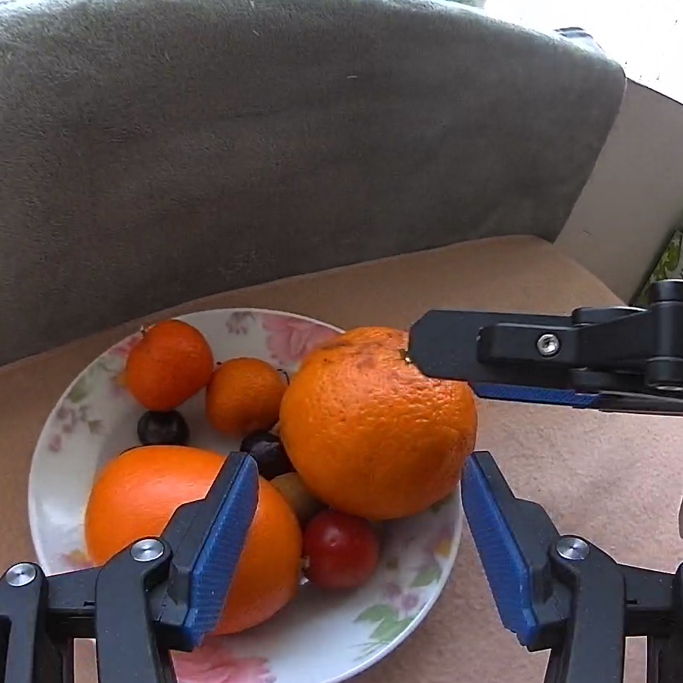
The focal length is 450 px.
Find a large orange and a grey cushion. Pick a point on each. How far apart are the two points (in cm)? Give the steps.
Large orange: pixel (379, 438), depth ≈ 13.9 cm
Grey cushion: pixel (76, 162), depth ≈ 14.6 cm
Gap in the image plane ≈ 15.9 cm
Depth gap = 14.6 − 13.9 = 0.7 cm
Distance = √(gap in the image plane² + depth gap²) = √(15.9² + 0.7²) = 15.9 cm
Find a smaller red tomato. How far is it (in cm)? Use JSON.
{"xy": [342, 548], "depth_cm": 14.6}
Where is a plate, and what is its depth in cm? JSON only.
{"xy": [322, 638], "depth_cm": 13.5}
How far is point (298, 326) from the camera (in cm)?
22.8
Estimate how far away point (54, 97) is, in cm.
12.5
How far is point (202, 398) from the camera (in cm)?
20.8
